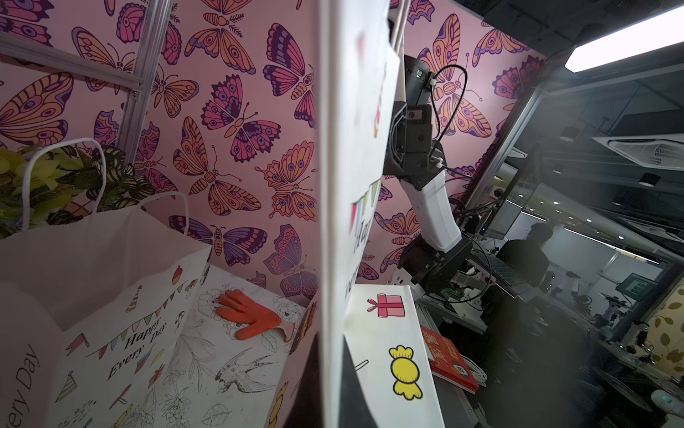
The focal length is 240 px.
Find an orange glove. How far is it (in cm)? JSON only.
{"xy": [243, 311], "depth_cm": 63.8}
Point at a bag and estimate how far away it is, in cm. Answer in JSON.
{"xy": [100, 280], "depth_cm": 36.1}
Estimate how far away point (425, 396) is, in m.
0.14
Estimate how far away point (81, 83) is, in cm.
54.4
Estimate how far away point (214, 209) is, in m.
0.76
